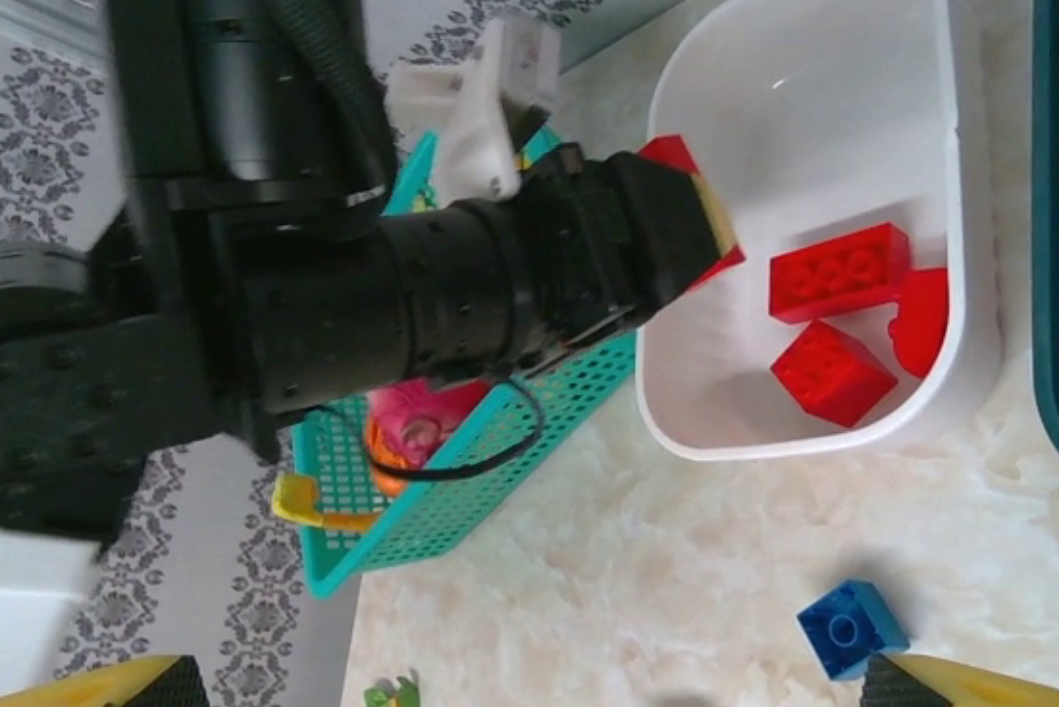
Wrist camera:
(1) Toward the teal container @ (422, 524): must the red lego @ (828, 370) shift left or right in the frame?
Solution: left
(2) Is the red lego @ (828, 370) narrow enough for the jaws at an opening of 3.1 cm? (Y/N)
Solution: N
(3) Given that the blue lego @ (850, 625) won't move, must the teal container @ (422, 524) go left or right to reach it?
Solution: right
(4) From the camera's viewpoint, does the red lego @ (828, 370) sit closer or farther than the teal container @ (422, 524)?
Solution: closer
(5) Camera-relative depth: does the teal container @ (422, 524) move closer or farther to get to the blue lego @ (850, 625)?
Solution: closer
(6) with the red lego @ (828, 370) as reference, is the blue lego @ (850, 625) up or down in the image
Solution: down
